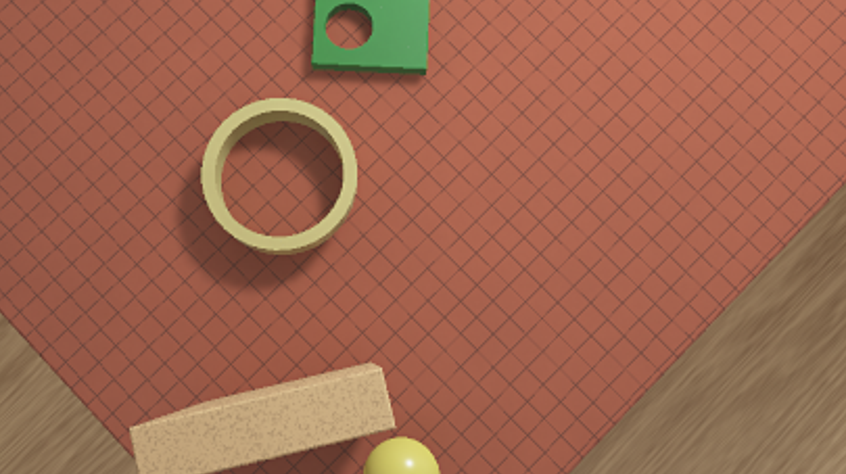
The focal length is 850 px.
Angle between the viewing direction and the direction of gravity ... 9°
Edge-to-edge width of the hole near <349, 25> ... 30 mm
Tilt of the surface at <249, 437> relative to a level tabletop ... 0°
